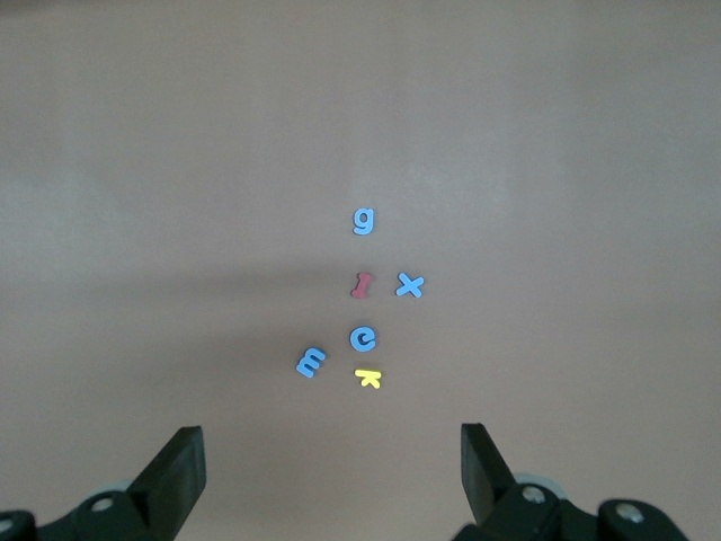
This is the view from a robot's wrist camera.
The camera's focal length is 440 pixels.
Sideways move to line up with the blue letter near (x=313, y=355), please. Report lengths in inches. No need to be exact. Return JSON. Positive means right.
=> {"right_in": -2}
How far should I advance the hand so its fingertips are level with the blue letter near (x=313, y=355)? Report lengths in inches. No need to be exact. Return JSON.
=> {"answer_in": 15}
